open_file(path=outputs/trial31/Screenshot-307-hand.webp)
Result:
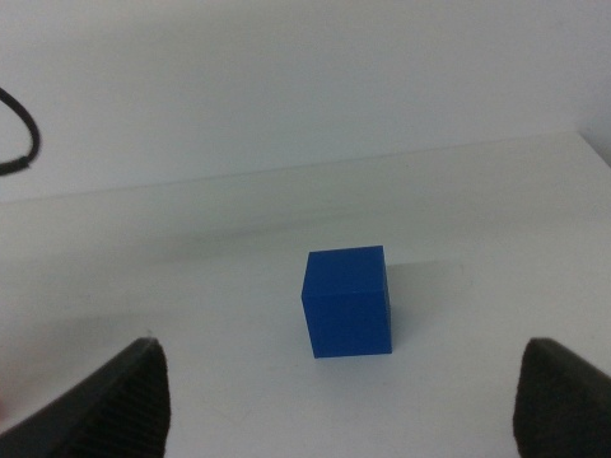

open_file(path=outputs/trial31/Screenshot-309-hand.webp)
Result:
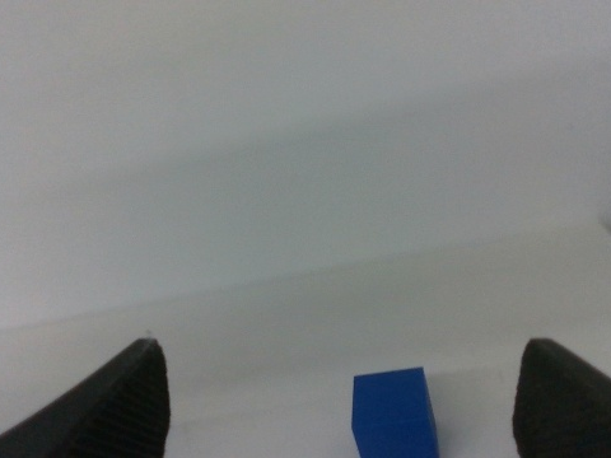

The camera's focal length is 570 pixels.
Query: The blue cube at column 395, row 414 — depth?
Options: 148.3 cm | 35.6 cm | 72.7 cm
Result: 35.6 cm
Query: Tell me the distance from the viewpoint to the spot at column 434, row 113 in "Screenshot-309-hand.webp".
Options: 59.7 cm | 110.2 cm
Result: 59.7 cm
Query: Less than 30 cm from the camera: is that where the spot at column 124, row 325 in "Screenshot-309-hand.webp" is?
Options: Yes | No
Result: No
